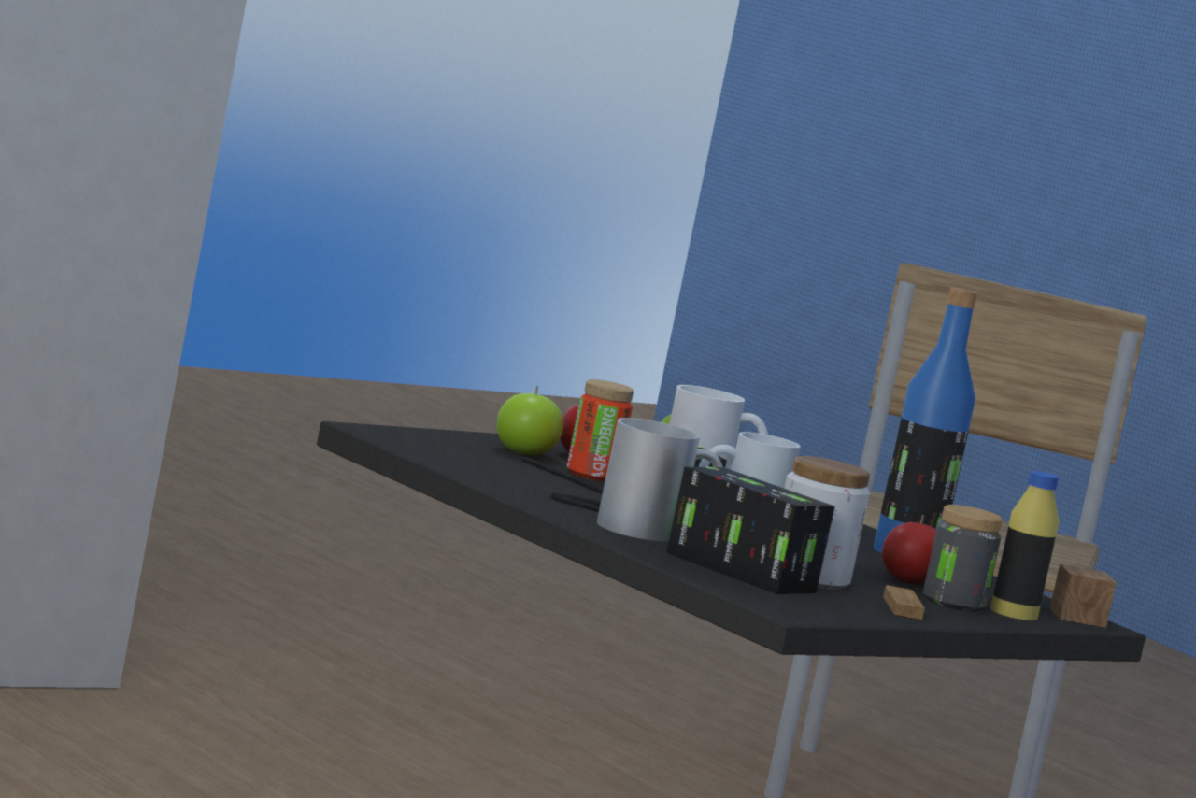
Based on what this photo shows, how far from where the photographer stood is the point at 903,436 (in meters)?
3.838

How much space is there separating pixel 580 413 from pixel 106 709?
1.613 metres

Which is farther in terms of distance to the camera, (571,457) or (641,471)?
(571,457)

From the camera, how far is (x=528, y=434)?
3984mm

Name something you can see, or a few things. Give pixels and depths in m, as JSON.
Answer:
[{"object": "bottle", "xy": [1028, 550], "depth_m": 3.617}]

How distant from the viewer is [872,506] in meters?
5.740

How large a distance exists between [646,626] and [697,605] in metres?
3.251

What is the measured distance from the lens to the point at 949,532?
11.808ft

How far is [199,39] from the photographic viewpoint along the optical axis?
5.246m

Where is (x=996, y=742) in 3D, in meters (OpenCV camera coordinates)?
(0.721, 0.622, 6.313)

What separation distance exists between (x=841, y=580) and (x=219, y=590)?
9.364 feet

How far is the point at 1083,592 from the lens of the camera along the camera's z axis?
12.026ft

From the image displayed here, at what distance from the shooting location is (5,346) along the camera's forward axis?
5.166m

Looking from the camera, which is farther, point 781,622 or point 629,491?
point 629,491

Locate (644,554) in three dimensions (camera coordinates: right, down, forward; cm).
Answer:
(4.7, 15.9, 356.3)

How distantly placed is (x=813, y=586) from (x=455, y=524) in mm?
3828

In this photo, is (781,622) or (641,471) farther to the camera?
(641,471)

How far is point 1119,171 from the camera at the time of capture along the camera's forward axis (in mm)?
7833
